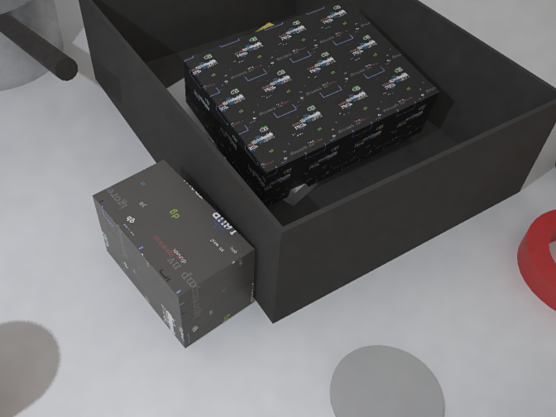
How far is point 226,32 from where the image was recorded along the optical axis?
77.0 cm

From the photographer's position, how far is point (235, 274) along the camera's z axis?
45.1 centimetres

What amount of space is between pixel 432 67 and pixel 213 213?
31.8cm

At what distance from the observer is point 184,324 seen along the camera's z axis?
0.446 meters

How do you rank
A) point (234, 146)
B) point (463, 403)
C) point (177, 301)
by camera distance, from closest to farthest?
point (177, 301) < point (463, 403) < point (234, 146)

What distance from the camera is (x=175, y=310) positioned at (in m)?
0.437

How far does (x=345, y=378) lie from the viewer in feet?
1.504

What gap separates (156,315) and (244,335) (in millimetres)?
77

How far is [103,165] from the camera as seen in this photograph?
60.6cm

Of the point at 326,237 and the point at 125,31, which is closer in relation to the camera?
the point at 326,237

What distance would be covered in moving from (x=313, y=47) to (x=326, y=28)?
33 mm

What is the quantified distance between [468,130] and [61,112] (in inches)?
17.80

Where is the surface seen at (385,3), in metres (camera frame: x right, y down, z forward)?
(0.120, -0.229, 0.662)

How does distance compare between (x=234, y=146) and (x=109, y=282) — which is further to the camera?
(x=234, y=146)

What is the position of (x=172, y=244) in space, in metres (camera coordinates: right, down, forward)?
(-0.081, 0.028, 0.445)

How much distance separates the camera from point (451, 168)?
0.485m

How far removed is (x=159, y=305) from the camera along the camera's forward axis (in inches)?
18.55

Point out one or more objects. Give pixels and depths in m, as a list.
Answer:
- box (176, 251): 0.441 m
